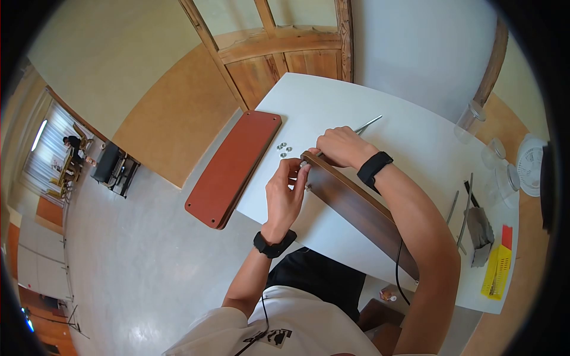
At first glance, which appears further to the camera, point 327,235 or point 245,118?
point 245,118

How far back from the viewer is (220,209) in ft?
1.541

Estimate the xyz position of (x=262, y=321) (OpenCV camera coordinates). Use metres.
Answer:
(-0.029, 0.292, 0.319)

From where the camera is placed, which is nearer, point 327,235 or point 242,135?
point 327,235

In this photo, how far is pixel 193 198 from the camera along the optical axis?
50.5 centimetres

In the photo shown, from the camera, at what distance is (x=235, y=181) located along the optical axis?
1.613 ft

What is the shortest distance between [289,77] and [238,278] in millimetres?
726

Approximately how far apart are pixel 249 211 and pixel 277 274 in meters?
0.257

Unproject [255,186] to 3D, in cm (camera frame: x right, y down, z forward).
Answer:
(-5.2, -0.2, 49.4)

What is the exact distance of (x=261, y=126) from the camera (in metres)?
0.548

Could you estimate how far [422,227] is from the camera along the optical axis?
17.8 cm

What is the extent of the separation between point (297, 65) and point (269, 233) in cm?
100.1

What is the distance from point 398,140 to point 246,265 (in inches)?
21.30

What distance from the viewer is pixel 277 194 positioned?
32.2 cm

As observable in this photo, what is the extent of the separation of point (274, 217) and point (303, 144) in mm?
269

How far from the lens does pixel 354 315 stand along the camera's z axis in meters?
0.447

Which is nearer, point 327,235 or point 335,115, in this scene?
point 327,235

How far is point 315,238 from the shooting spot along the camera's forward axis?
0.409 meters

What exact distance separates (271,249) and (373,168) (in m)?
0.238

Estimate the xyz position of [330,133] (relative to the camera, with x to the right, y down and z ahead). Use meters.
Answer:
(0.109, -0.106, 0.340)

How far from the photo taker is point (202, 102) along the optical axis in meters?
1.516
